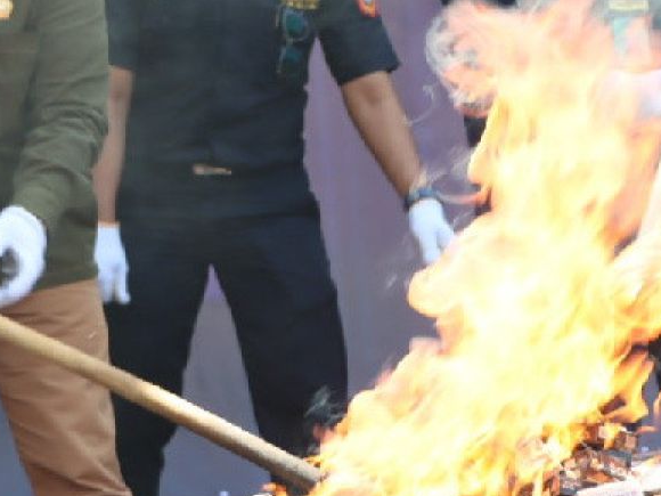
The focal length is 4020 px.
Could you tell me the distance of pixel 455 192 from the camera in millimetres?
10588

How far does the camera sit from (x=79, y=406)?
8.47m

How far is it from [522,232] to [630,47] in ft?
5.21

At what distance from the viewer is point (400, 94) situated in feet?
34.7

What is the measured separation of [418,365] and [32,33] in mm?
1293

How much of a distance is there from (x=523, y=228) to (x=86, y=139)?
3.56 feet

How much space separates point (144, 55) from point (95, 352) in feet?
5.62

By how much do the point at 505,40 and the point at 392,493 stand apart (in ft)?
9.24

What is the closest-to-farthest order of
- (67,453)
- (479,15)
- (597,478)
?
1. (597,478)
2. (67,453)
3. (479,15)

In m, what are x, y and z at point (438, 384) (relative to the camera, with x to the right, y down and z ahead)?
(0.20, 0.25, 7.34)

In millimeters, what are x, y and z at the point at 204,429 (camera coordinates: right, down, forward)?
(-230, 331, 7355)

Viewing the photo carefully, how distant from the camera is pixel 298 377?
10.4m

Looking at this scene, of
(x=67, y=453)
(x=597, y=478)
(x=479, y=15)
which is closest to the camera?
(x=597, y=478)

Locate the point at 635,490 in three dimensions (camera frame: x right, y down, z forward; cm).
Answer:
(47, 37, 615)

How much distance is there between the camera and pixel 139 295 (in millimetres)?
10321

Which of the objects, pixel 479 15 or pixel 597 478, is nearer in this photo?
pixel 597 478

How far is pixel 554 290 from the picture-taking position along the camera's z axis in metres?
7.46

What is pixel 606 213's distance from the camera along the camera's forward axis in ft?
28.6

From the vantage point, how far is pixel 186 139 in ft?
33.9

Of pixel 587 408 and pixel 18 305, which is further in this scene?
pixel 18 305

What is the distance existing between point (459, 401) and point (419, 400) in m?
0.30

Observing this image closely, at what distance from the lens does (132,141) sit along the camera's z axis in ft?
33.9

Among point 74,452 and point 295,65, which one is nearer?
point 74,452
